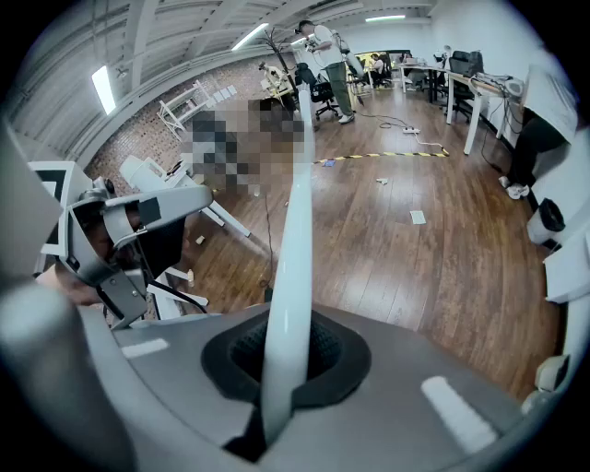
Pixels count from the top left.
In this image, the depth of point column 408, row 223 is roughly 0.743m.
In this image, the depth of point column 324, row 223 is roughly 1.004m.
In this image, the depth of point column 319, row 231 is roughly 0.988m.
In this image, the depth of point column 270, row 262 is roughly 1.017m.
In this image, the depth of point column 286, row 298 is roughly 0.086m.
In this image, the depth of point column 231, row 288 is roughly 1.031m.
